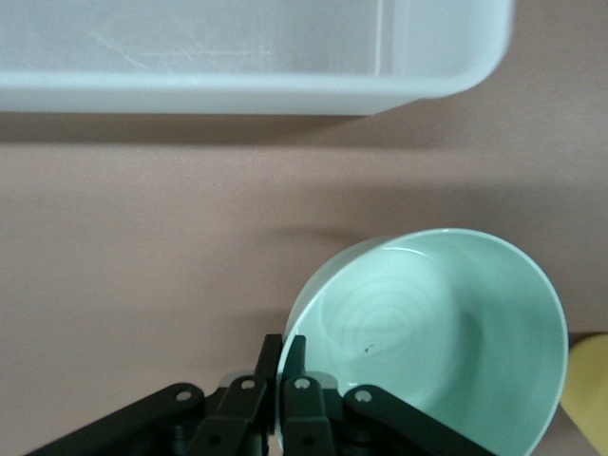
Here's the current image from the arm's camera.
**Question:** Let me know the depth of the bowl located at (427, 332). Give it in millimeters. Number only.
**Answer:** 185

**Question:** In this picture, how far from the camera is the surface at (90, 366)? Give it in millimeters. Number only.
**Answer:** 217

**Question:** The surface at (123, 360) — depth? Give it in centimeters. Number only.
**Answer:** 21.6

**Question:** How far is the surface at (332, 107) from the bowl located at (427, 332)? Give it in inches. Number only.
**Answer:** 4.7

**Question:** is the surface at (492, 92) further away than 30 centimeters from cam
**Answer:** No.

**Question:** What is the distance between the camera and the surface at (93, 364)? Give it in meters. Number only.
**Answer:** 0.217

